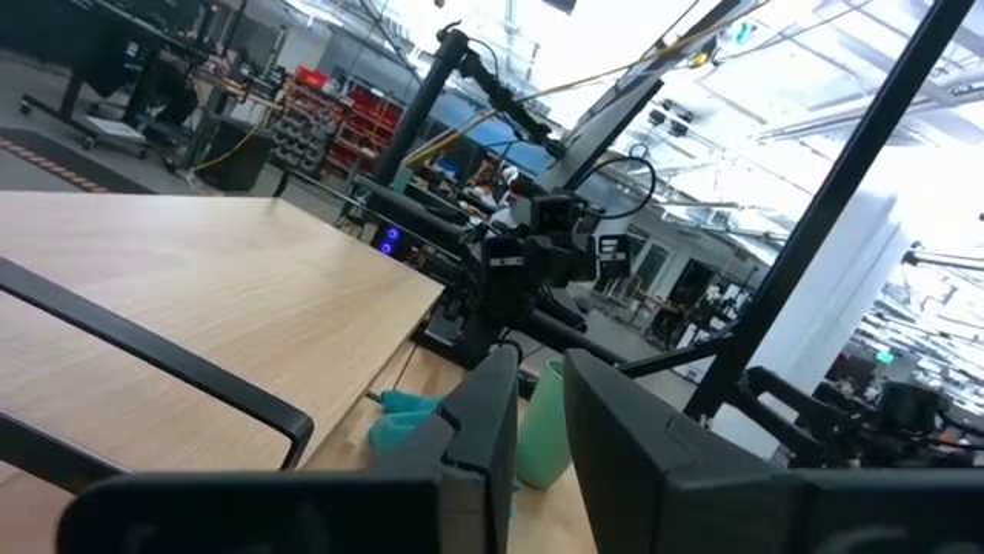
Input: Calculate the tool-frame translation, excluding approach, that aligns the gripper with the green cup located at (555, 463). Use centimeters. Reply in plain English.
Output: Aligning the claw with the green cup located at (555, 463) in the gripper frame takes 4.3 centimeters right and 25.6 centimeters down.
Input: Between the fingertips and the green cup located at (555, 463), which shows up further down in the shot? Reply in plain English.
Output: In the shot, the green cup located at (555, 463) appears further down.
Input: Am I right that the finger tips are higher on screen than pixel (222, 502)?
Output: Yes.
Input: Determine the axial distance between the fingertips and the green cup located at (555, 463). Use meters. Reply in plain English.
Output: In the gripper's forward direction, the gap from the tips to the green cup located at (555, 463) measures 0.274 meters.
